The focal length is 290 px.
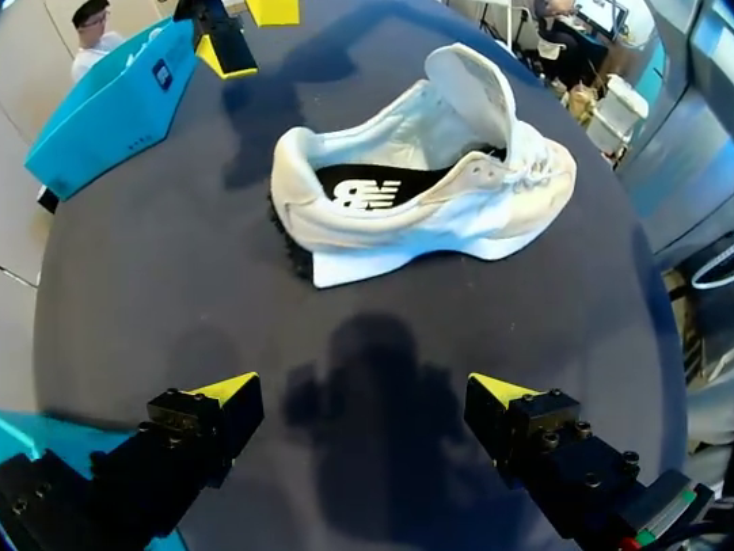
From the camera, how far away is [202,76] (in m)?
0.39

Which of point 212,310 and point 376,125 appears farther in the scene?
point 212,310

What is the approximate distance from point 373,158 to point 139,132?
0.38m

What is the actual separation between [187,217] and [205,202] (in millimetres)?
26

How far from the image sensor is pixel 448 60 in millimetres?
134

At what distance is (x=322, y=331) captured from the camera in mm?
227

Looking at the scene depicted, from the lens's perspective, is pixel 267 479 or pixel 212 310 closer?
pixel 267 479

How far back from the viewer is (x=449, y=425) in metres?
0.20

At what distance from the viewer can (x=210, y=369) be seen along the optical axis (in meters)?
0.22

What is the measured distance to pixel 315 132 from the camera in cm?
30.4

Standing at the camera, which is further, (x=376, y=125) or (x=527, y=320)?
(x=527, y=320)

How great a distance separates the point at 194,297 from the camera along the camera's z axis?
0.781 feet

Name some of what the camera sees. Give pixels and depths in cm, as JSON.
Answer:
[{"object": "dark insole", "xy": [375, 187], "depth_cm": 21.2}, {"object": "shoe", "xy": [409, 187], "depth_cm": 21.9}]

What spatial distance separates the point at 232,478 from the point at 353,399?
0.442ft

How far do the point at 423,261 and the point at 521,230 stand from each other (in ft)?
0.29

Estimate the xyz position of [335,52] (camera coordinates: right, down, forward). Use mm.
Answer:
(-53, -381, 380)

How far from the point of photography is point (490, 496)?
0.569ft

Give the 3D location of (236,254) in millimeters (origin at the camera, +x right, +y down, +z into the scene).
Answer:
(-123, -20, 252)
